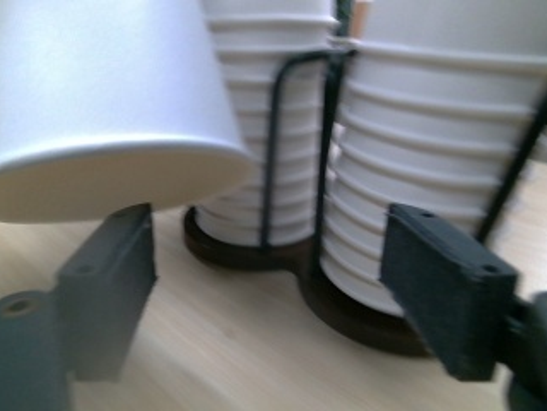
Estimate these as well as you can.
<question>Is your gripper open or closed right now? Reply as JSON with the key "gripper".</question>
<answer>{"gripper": "open"}</answer>
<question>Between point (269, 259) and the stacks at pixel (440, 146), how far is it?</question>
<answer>roughly 120 mm</answer>
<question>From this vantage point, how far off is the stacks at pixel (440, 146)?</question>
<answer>roughly 150 mm</answer>
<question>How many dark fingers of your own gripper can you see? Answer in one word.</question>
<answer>Two</answer>
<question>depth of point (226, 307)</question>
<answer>roughly 202 mm</answer>
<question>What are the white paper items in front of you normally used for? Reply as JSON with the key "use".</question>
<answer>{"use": "holding drinks"}</answer>
